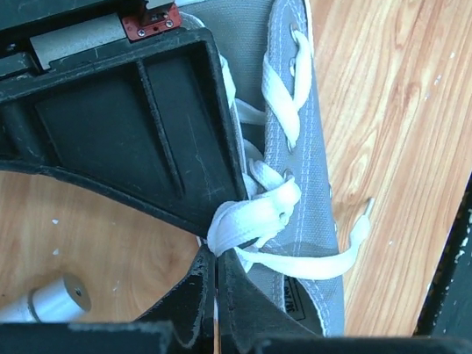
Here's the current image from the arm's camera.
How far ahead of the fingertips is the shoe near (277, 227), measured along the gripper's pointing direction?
0.7 centimeters.
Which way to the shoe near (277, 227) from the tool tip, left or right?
Right.
